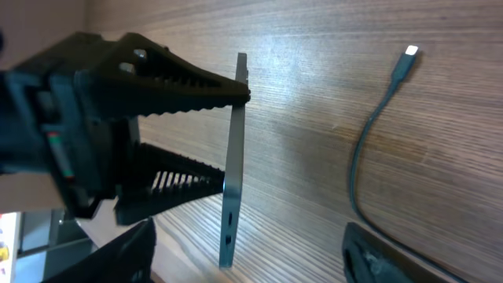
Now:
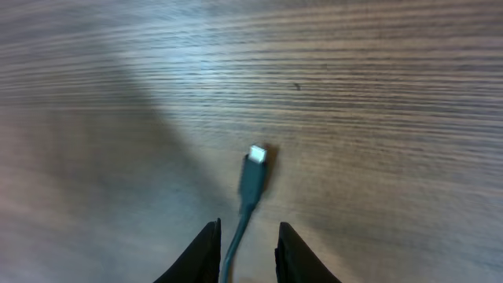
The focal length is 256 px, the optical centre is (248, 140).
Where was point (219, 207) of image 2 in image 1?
[373, 88]
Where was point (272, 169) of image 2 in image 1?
[415, 63]
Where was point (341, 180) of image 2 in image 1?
[460, 67]
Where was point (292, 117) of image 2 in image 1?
[436, 34]
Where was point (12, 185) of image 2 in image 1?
hidden
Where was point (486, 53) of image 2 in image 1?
out of view
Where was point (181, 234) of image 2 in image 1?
[339, 108]
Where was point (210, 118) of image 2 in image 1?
[382, 37]
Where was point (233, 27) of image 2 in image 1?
out of view
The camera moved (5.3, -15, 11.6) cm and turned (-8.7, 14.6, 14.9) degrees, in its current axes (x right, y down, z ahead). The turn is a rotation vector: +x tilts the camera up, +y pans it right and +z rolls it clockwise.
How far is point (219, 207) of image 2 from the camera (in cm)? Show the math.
In image 1: (373, 88)
Lens distortion: small
Corrected for the turn = (373, 88) rotated by (8.7, -14.6, -14.9) degrees = (283, 30)
Disparity in y = 30 - 207 = -177 px
Pixels from centre = 30 - 140 = -110 px
Depth = (focal length × move down - pixels from centre × move ahead) / disparity = (256 × (-15) - (-110) × 11.6) / (-177) = (-3840 - (-1276)) / (-177) = -2564 / (-177) = 14.5 cm
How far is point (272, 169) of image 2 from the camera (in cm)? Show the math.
In image 1: (415, 63)
Lens distortion: small
Corrected for the turn = (415, 63) rotated by (8.7, -14.6, -14.9) degrees = (314, -1)
Disparity in y = -1 - 169 = -170 px
Pixels from centre = -1 - 140 = -141 px
Depth = (focal length × move down - pixels from centre × move ahead) / disparity = (256 × (-15) - (-141) × 11.6) / (-170) = (-3840 - (-1635.6)) / (-170) = -2204.4 / (-170) = 13.0 cm
